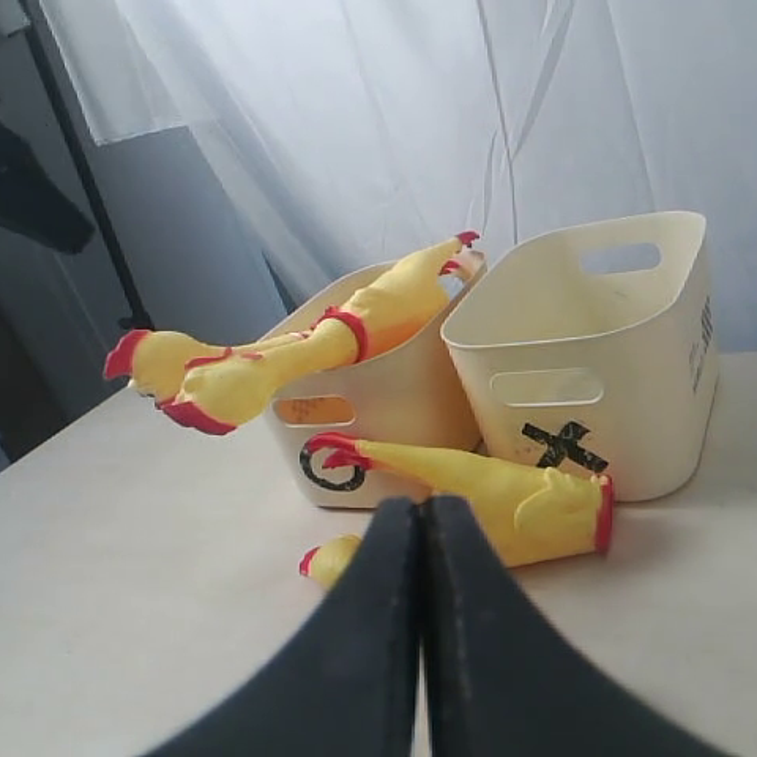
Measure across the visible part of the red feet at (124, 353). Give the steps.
Physical size ≈ 4.0 cm
Opposite edges: (111, 380), (137, 329)
Size in the image = √((137 − 111)² + (380 − 329)²) = 57 px
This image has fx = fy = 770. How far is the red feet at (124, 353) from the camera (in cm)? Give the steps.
Depth = focal length × physical size / size in the image = 770 × 4.0 / 57 = 54.0 cm
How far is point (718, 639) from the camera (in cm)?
43.5
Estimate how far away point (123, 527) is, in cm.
76.9
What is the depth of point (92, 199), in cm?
118.3
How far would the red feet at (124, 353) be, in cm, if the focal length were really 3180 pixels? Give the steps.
Depth = focal length × physical size / size in the image = 3180 × 4.0 / 57 = 223.2 cm
